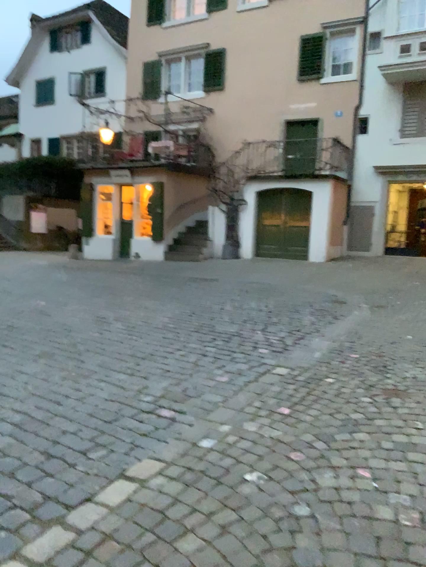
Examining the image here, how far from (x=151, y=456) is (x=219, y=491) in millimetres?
483

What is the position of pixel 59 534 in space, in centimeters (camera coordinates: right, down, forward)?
(-61, 103, 189)

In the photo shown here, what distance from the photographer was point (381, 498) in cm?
206

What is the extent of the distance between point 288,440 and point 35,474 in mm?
1325

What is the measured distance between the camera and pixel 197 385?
3533 mm

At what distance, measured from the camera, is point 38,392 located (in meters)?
3.33

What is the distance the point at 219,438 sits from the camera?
8.71ft

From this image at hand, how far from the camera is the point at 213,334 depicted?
4996mm

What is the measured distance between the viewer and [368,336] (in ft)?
16.2

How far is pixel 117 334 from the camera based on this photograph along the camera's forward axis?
16.0ft

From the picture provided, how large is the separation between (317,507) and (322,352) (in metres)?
2.47

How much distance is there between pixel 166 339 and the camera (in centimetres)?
480

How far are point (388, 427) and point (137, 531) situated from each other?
62.8 inches

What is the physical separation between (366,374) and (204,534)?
227cm

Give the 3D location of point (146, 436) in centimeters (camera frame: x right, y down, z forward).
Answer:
(-38, 91, 269)

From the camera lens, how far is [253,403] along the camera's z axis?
317cm

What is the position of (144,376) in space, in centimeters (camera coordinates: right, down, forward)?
(-54, 78, 372)
